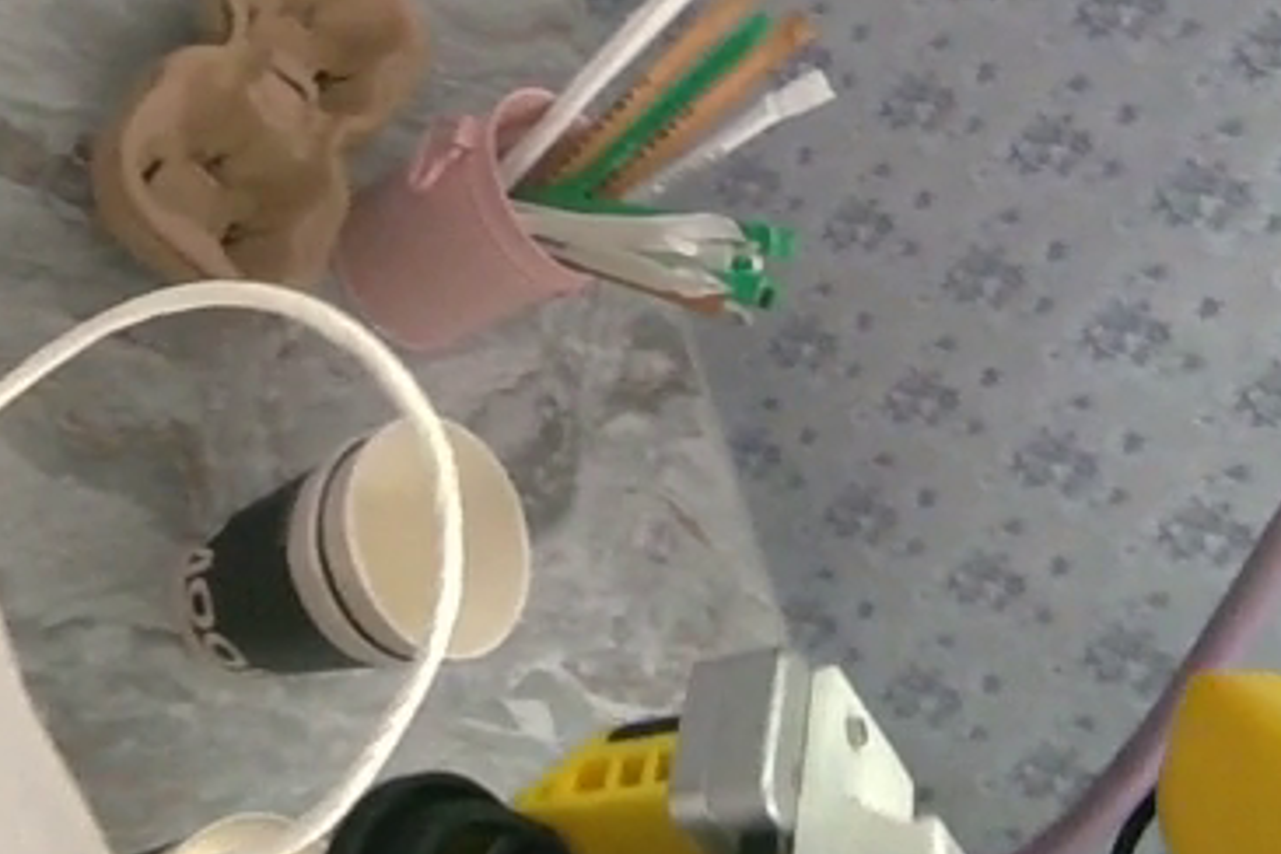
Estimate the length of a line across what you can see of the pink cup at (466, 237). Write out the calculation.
Real span ≈ 9.5 cm
Opposite edges: (424, 141), (503, 321)
Span in the image = √((503 − 424)² + (321 − 141)²) = 197 px
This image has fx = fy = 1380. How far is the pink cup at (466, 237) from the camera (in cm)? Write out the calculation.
Depth = focal length × real span ÷ span in the image = 1380 × 9.5 ÷ 197 = 66.5 cm
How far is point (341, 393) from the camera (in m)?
0.655
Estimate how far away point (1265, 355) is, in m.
0.726
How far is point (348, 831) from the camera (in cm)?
33.6
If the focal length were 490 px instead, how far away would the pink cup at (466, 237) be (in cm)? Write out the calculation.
Depth = focal length × real span ÷ span in the image = 490 × 9.5 ÷ 197 = 23.6 cm
